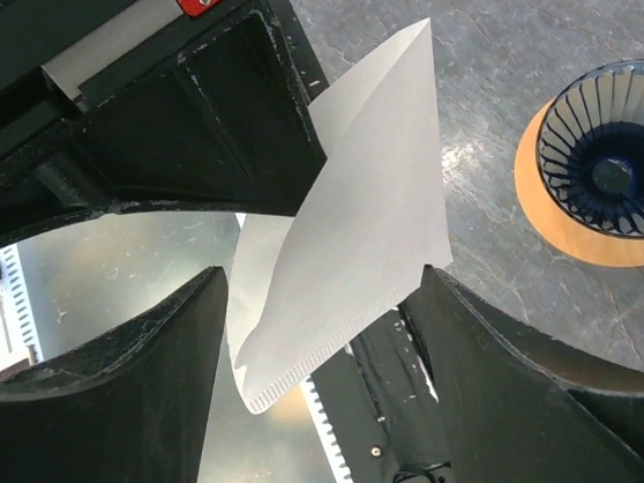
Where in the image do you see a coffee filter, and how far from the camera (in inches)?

(361, 242), 7 in

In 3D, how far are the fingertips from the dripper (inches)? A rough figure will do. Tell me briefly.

Looks like 10 in.

